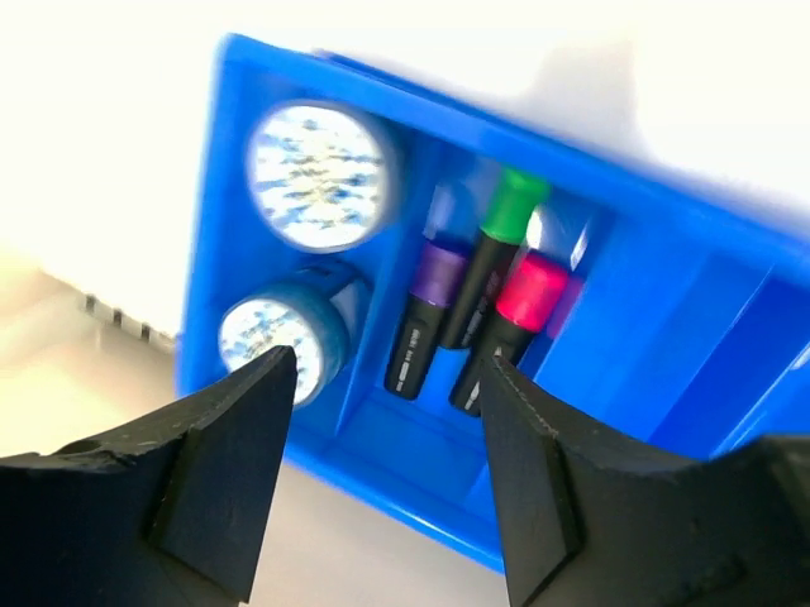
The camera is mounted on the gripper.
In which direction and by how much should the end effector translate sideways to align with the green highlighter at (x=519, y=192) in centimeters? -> 5.9 cm right
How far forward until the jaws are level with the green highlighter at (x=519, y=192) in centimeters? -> 10.9 cm
